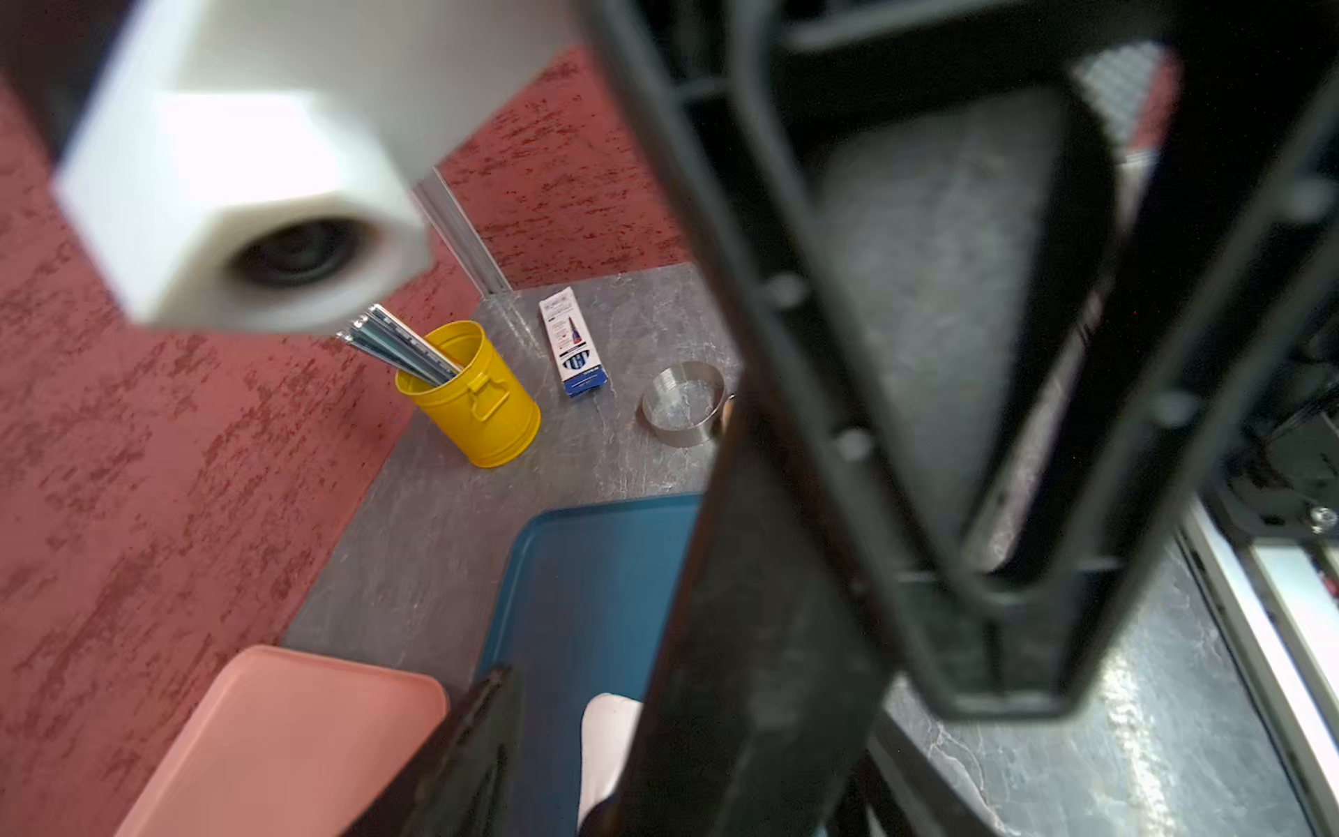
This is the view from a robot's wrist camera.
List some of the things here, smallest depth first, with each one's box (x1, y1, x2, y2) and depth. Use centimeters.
1. white plastic object: [577, 693, 642, 831]; 31.1 cm
2. blue tray: [478, 495, 701, 837]; 37.3 cm
3. pink tray: [117, 646, 448, 837]; 37.9 cm
4. yellow bucket: [395, 321, 540, 468]; 44.8 cm
5. metal ring: [641, 361, 727, 448]; 49.5 cm
6. white and blue box: [540, 287, 608, 397]; 52.8 cm

